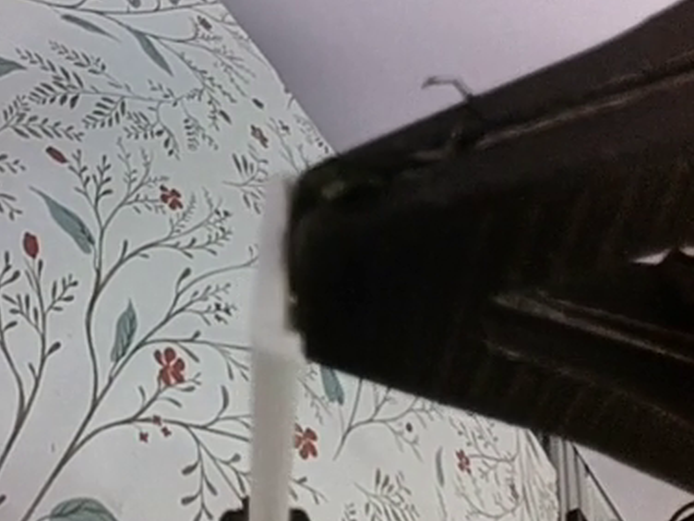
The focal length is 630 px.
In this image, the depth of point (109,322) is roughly 8.4 in.
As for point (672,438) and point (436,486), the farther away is point (436,486).
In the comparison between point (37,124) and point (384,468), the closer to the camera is point (37,124).
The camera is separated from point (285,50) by 21.1 in.
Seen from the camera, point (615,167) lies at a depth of 1.6 in.
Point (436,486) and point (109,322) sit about 8.6 in from each other.
